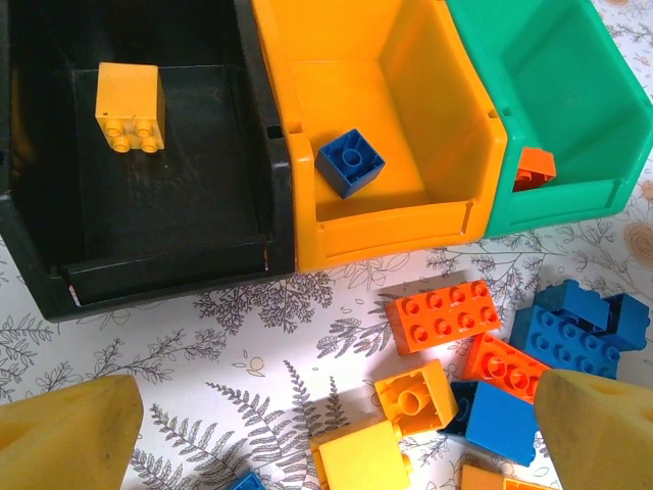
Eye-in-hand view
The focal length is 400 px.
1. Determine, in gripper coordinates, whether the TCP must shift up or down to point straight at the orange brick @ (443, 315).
down
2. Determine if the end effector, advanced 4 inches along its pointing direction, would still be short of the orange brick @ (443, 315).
yes
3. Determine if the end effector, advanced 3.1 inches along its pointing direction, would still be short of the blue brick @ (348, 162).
yes
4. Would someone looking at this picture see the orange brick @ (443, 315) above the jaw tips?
yes
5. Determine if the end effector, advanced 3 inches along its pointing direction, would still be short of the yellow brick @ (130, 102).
yes
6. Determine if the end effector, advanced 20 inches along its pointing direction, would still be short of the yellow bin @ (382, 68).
no
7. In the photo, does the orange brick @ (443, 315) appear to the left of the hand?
no
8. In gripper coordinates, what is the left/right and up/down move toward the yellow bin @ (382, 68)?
right: 3.9 centimetres; up: 6.1 centimetres
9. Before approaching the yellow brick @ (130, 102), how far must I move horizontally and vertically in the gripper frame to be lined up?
left: 11.6 centimetres; up: 4.7 centimetres
